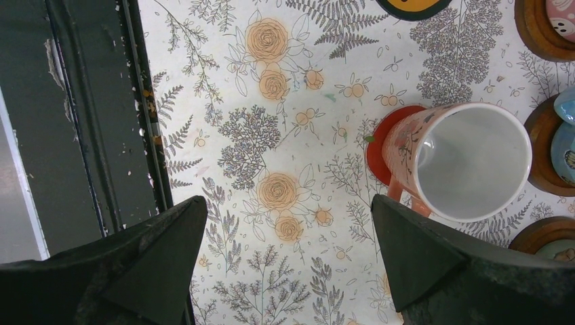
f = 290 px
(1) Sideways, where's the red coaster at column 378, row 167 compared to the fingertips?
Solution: 90mm to the right
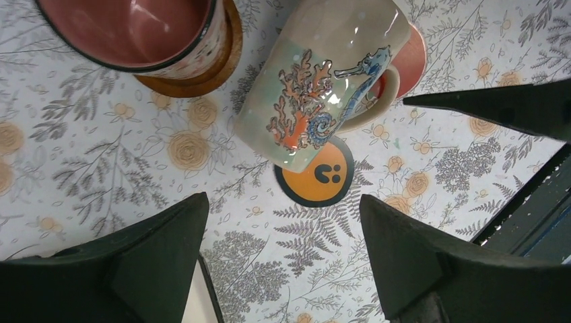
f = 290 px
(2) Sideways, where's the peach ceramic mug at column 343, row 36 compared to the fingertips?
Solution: 40mm to the right
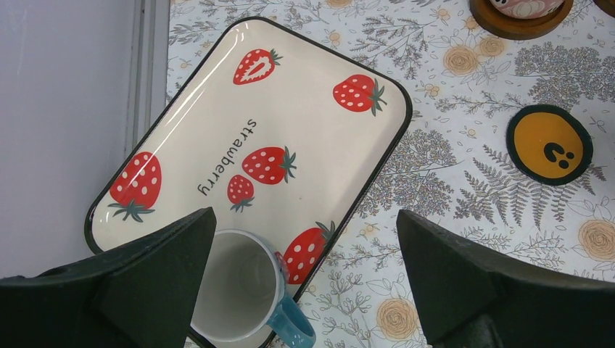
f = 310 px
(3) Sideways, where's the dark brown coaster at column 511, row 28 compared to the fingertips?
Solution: 239mm to the right
